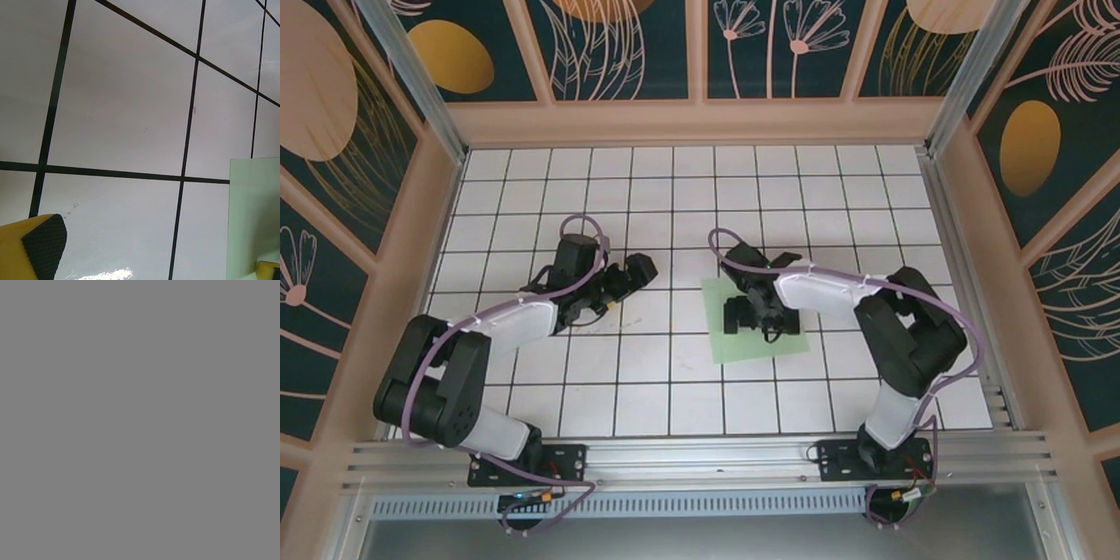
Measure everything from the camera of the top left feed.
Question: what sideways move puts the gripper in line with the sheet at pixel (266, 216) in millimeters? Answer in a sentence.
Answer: Compared with the fingertips, the sheet at pixel (266, 216) sits off to the side by 110 mm to the right.

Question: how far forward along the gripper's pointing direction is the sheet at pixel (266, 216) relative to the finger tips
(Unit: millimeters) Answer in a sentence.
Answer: Only counting the approach direction, the sheet at pixel (266, 216) is forward of the fingertip plane by 137 mm.

